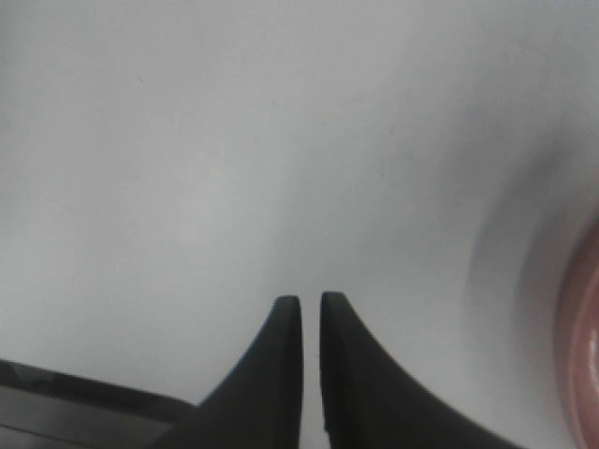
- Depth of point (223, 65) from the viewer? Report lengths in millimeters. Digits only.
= 225
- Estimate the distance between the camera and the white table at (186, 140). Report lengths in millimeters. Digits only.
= 231
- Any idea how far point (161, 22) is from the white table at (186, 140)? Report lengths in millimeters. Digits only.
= 56
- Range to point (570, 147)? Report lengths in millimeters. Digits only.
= 223
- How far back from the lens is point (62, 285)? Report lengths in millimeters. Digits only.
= 243
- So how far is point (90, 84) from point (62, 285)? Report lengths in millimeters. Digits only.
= 103
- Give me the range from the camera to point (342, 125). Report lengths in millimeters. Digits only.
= 226
